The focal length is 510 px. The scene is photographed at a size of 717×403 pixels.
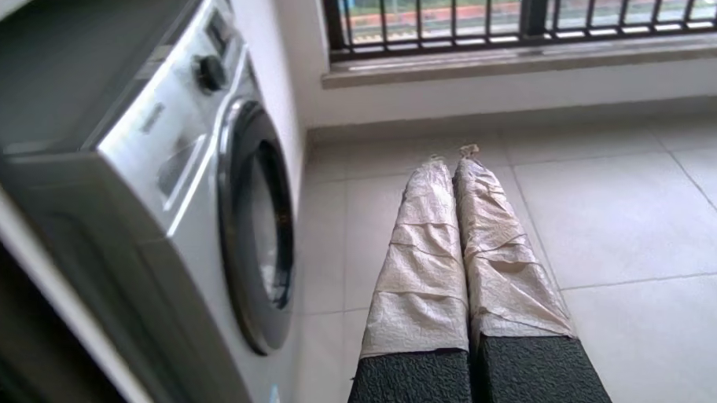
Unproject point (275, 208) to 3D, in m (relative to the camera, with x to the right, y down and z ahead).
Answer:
(-0.184, 0.018, 1.182)

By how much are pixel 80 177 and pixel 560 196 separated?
1540mm

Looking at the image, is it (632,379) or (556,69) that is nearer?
(632,379)

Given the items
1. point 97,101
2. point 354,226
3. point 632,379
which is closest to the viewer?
point 97,101

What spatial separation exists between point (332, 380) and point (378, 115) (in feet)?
3.664

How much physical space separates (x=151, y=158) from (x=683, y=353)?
4.345 feet

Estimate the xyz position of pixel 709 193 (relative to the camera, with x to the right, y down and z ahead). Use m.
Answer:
(1.246, -0.027, 1.676)

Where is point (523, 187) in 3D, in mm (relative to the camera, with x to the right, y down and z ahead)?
(599, -49, 1788)

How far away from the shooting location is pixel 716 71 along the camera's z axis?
6.372ft

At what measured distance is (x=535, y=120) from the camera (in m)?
2.094

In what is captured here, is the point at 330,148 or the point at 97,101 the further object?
the point at 330,148

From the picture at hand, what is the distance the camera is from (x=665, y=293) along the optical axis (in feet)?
4.542

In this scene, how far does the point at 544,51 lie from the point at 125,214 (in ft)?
5.958

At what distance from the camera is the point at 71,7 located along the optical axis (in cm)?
93.9

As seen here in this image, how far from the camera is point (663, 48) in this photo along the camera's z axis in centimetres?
192.3

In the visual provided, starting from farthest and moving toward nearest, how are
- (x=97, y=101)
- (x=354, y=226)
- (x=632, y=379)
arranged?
(x=354, y=226) → (x=632, y=379) → (x=97, y=101)

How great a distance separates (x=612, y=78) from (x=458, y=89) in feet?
2.067

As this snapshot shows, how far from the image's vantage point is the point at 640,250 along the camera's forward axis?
1.516m

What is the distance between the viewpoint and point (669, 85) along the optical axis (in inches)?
78.27

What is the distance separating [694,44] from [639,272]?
3.636ft

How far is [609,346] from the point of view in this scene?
1280 mm

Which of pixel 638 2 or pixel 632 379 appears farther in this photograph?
pixel 638 2

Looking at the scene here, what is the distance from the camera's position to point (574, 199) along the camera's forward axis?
1.721 meters
